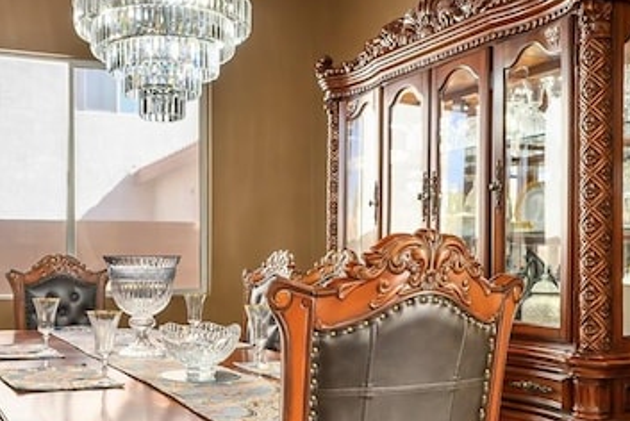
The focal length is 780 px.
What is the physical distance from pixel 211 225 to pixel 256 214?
1.02ft

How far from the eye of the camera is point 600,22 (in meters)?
2.72

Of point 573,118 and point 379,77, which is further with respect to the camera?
point 379,77

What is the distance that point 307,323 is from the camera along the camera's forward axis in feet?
4.01

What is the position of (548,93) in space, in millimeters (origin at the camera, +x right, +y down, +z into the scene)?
(837, -416, 2967)

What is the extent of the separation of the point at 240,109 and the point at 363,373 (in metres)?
3.89

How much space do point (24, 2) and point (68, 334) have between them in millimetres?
2155

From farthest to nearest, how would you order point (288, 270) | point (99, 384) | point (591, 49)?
point (288, 270) > point (591, 49) > point (99, 384)

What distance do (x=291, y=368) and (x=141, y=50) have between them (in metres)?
1.84

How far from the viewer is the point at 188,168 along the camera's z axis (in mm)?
4920

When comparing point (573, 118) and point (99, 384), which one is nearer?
point (99, 384)

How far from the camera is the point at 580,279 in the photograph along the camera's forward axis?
2680mm

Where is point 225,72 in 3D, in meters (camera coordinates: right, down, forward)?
(-0.57, -0.87, 5.00)

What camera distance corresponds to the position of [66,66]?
4.58m

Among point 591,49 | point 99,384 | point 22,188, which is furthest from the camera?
point 22,188

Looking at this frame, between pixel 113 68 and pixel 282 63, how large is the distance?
2392 millimetres

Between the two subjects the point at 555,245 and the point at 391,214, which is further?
the point at 391,214

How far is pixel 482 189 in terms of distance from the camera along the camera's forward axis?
3.17 m

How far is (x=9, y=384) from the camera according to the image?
205cm

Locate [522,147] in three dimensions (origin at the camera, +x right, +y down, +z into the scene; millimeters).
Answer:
(775, -234, 3074)

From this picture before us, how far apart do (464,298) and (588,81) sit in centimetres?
157

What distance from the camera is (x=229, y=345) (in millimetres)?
2274

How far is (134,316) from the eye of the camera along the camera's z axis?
2.77 meters
